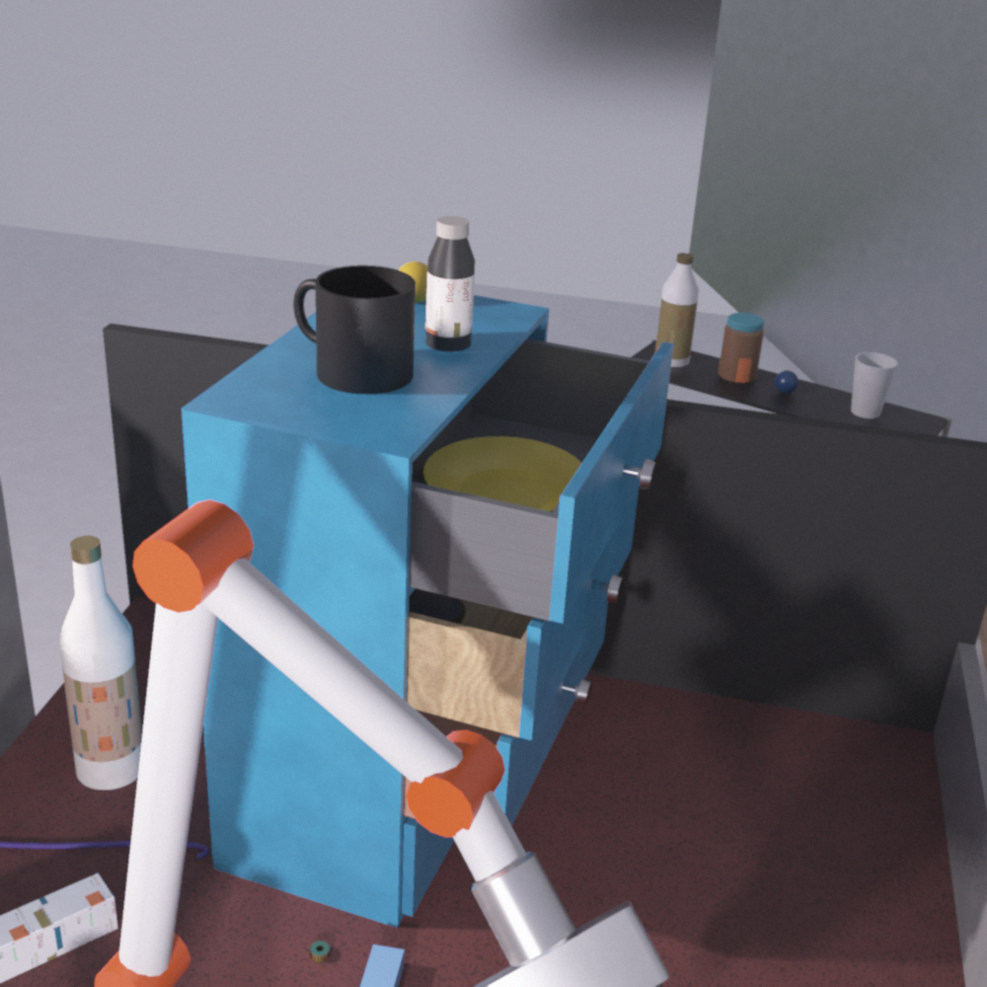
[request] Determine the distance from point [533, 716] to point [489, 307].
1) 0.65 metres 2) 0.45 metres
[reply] 2
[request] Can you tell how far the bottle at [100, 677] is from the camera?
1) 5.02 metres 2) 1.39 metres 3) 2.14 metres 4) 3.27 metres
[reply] 2
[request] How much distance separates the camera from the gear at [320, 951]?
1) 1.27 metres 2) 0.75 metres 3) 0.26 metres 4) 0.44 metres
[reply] 1
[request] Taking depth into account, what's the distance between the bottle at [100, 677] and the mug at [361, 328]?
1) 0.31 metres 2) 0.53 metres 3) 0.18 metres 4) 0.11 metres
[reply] 2
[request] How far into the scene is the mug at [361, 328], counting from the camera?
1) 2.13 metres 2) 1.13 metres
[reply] 2
